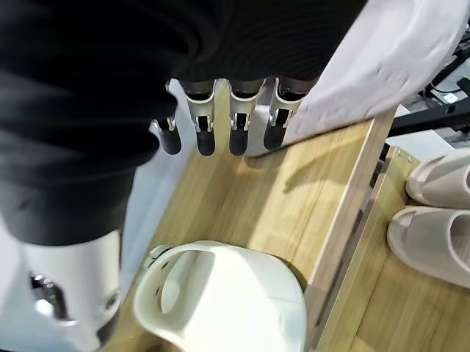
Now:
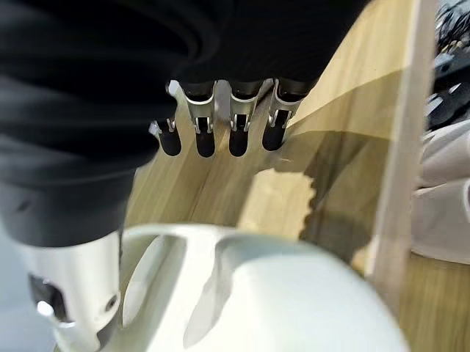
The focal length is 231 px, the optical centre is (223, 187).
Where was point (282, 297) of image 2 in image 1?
[257, 297]
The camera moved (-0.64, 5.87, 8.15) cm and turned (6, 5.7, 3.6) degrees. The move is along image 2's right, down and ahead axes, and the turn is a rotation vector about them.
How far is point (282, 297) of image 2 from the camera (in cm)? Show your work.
In image 1: (257, 297)
Lens distortion: small
With the camera's turn undone = (257, 297) rotated by (-6, -5.7, -3.6) degrees = (243, 325)
Disparity in x = 243 - 282 = -39 px
Pixels from centre = 243 - 223 = 20 px
Depth = (focal length * move right - pixels from centre * move ahead) / disparity = (231 * (-0.64) - 20 * 8.15) / (-39) = (-147.84 - 163) / (-39) = -310.84 / (-39) = 8.0 cm
